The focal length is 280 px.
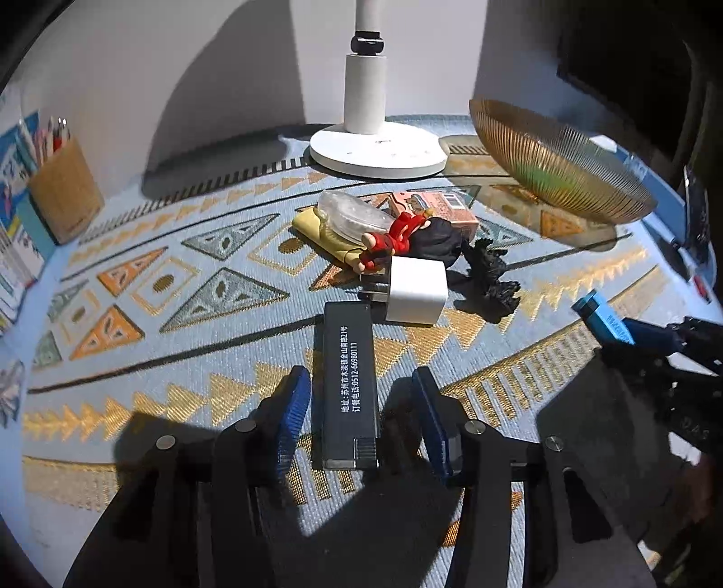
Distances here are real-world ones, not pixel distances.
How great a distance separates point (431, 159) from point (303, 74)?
0.677ft

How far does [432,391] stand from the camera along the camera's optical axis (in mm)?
96

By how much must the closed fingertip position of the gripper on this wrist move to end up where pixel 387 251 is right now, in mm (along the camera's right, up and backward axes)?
(15, 61, -12)

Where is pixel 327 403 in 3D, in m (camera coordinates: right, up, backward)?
(-0.013, -0.041, -0.108)

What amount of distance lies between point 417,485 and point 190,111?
42.5 cm

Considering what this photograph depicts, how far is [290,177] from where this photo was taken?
0.246 m

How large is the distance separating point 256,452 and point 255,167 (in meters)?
0.285

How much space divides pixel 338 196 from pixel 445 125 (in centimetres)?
30.2

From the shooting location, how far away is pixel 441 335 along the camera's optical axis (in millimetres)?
143

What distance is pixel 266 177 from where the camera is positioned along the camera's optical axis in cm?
24.7

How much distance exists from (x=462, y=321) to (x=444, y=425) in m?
0.082

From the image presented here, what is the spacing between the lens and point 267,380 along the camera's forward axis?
0.125 m

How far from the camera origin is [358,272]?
0.162 meters

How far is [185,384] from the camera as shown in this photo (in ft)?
0.396

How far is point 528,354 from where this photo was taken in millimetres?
135

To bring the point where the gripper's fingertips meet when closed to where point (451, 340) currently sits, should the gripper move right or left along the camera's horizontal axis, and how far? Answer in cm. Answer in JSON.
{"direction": "right", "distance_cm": 5.0}

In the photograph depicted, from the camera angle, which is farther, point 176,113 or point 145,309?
point 176,113

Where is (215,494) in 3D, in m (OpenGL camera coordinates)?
(-0.034, -0.046, -0.048)

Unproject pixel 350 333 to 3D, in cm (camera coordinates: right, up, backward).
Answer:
(-0.3, -1.4, -12.8)

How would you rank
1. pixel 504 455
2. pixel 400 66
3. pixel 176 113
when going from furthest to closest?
pixel 400 66
pixel 176 113
pixel 504 455

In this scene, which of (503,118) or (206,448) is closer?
(206,448)

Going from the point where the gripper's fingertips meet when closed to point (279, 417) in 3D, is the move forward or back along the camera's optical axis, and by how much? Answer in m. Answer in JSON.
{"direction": "back", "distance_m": 0.049}

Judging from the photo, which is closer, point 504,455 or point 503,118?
point 504,455

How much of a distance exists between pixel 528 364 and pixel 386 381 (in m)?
0.082

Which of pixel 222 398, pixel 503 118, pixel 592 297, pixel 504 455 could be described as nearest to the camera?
pixel 504 455

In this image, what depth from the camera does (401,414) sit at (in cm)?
11.7

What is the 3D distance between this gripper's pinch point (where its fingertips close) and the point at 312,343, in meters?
0.028
